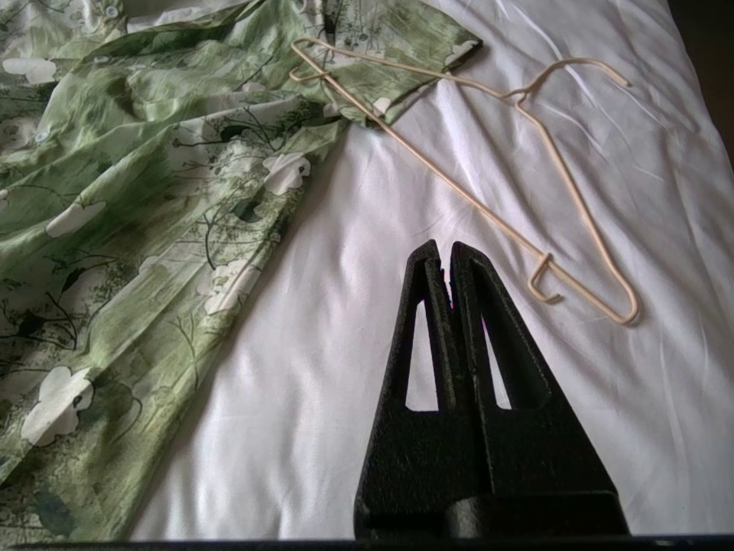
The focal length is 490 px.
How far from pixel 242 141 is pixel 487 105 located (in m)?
0.215

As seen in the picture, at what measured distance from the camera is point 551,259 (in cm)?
33.5

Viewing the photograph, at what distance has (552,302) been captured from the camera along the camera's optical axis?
0.316m

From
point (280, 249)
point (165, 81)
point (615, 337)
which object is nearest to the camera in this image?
point (615, 337)

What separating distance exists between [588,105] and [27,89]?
1.638 feet

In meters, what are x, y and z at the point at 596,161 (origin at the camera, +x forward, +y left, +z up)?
(0.385, -0.188, 0.094)

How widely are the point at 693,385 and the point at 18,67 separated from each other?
24.57 inches

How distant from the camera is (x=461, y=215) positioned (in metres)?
0.365

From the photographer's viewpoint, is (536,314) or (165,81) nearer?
(536,314)

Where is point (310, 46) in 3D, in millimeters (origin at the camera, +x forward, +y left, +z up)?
(499, 56, 231)

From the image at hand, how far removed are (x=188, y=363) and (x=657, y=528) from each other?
0.286m

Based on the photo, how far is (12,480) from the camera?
285 mm

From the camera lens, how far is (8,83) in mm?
491

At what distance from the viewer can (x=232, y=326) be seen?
0.329 meters

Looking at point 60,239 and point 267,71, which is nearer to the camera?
point 60,239

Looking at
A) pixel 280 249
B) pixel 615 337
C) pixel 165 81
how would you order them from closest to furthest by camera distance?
pixel 615 337
pixel 280 249
pixel 165 81

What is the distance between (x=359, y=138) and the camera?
425 millimetres

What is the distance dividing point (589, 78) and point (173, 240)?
0.390 meters

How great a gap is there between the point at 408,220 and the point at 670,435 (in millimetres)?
221

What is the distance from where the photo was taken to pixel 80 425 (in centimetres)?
29.5

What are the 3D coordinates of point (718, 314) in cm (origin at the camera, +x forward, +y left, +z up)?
(30.6, -23.5, -2.6)

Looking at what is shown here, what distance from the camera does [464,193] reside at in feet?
1.229

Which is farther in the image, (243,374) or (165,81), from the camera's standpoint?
(165,81)
